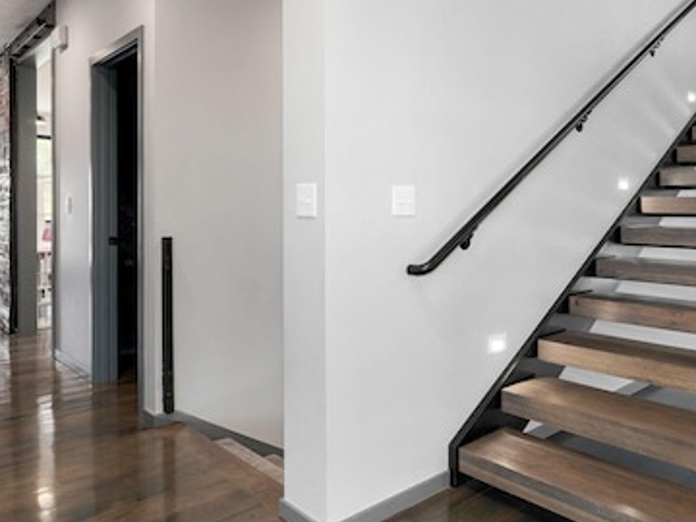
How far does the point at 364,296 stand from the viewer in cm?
230

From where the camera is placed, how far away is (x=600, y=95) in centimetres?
308

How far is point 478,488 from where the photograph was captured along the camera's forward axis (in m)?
2.57

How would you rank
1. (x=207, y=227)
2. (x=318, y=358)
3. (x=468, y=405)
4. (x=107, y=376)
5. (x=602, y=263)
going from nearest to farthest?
(x=318, y=358) → (x=468, y=405) → (x=602, y=263) → (x=207, y=227) → (x=107, y=376)

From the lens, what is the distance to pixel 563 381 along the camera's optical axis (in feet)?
9.24

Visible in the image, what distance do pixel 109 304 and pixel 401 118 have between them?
2.91 meters

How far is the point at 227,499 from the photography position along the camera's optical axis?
2.69 metres

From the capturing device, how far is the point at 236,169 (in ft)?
12.9

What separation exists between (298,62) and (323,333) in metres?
1.00

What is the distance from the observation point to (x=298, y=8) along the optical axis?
2268 millimetres

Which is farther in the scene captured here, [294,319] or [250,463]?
[250,463]

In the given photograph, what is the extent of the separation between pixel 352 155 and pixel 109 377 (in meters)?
3.09

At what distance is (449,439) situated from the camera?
8.58ft

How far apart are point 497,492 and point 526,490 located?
0.79 ft

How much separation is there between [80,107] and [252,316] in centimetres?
207

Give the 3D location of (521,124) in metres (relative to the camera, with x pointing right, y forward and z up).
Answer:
(0.82, 2.79, 0.65)

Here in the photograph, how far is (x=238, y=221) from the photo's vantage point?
3.96 meters

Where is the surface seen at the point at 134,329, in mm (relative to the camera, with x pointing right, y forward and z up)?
(-1684, 5360, -537)

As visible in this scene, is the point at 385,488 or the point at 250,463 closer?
the point at 385,488

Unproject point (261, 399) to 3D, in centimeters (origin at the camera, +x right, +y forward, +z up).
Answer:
(-52, 411, -87)

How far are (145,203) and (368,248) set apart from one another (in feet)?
6.17

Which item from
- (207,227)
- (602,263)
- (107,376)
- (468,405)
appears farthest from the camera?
(107,376)

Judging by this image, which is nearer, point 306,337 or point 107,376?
point 306,337
